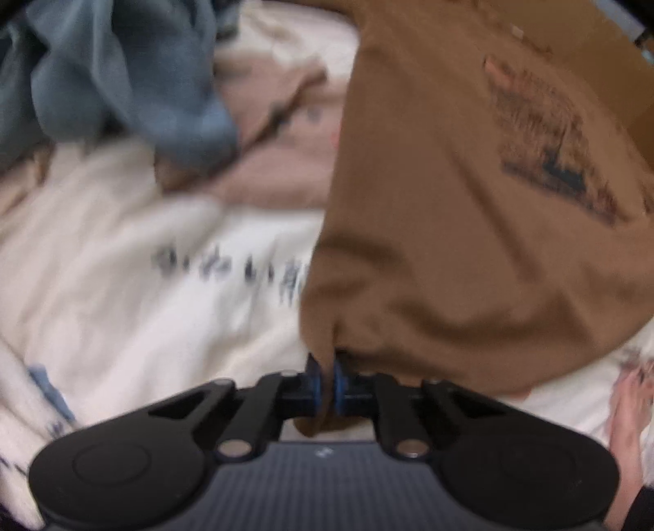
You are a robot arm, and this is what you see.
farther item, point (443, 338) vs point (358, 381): Point (443, 338).
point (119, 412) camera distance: 134 mm.
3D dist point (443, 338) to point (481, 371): 38 mm.
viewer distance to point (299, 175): 186 mm.
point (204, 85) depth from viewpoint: 150 mm.
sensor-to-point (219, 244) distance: 169 mm.
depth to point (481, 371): 173 mm.
